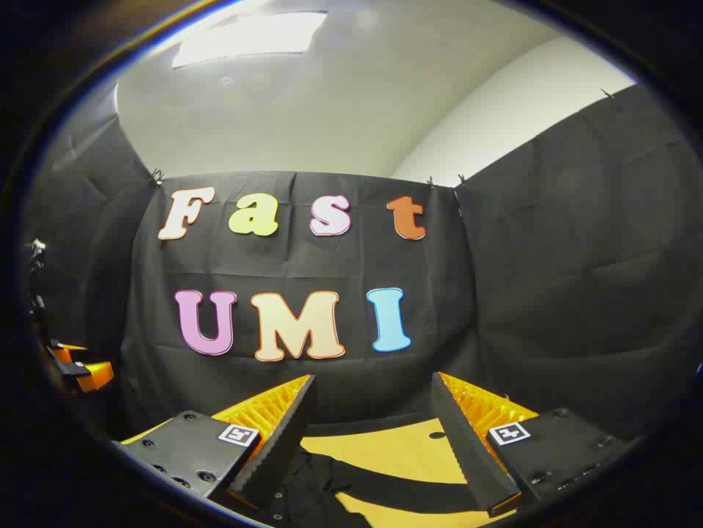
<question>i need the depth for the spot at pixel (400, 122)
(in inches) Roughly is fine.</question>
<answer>88 inches</answer>
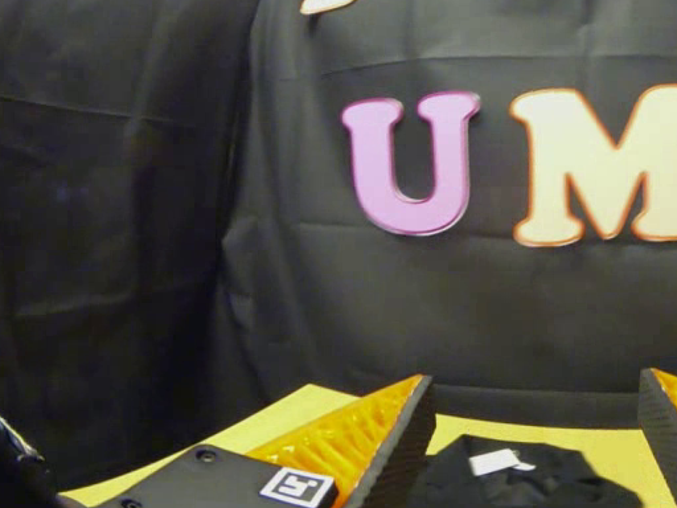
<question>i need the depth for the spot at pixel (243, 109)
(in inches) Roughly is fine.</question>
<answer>39 inches</answer>
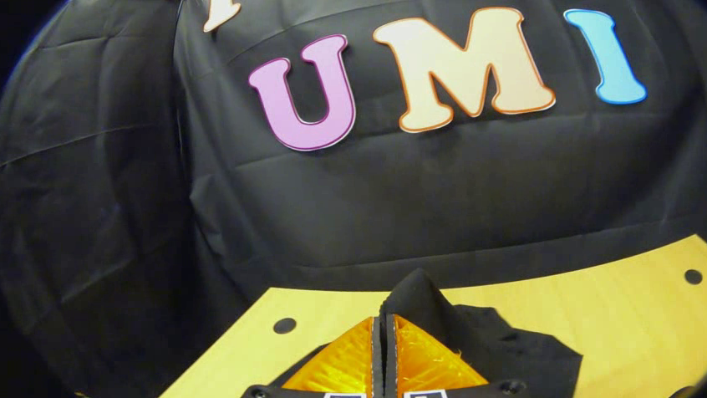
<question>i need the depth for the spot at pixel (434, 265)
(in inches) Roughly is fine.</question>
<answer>26 inches</answer>
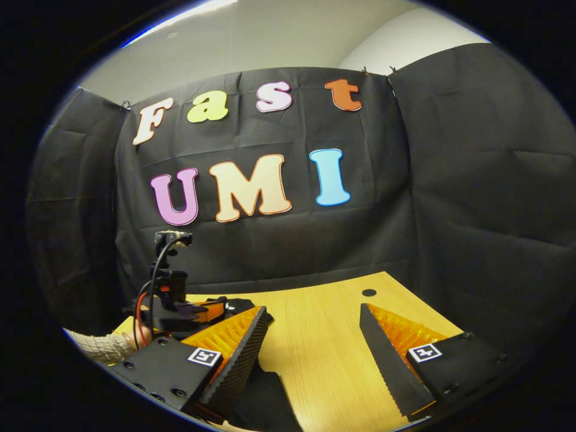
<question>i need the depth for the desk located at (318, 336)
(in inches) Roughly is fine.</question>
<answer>17 inches</answer>
